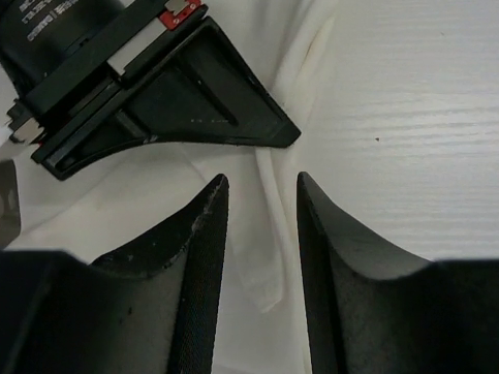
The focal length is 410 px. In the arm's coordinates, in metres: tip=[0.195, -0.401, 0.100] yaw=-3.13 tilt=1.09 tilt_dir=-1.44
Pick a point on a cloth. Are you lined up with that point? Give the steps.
Cloth: at (274, 6)
Spot straight below the gripper: (294, 193)
Error right in the image: about -0.010 m
Error up in the image: about 0.116 m
Image right, in the arm's axes = (cos(yaw), sin(yaw)) = (cos(-3.13), sin(-3.13)) = (-1.000, -0.012)
Image up, in the arm's axes = (-sin(yaw), cos(yaw)) = (0.012, -1.000)
Move = error right * image right + error up * image up = -0.010 * (-1.000, -0.012) + 0.116 * (0.012, -1.000) = (0.011, -0.116) m
New position = tip + move = (0.195, -0.401) + (0.011, -0.116) = (0.206, -0.517) m
Distance to move = sqrt(0.011^2 + (-0.116)^2) = 0.117 m
Lined up (within 0.02 m)? 0.117 >= 0.02, so no
